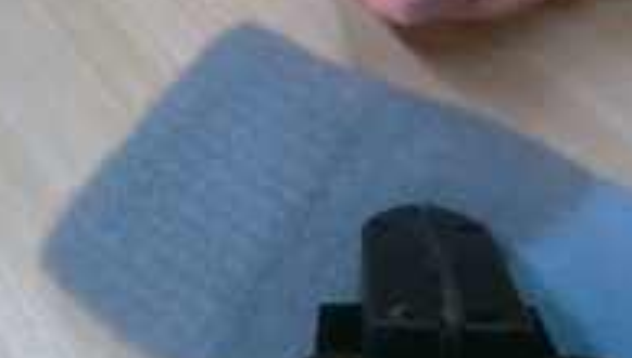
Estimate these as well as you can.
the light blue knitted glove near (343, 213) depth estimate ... 11 centimetres
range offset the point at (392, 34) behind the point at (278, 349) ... 3 centimetres
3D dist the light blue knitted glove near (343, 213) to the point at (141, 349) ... 4 centimetres
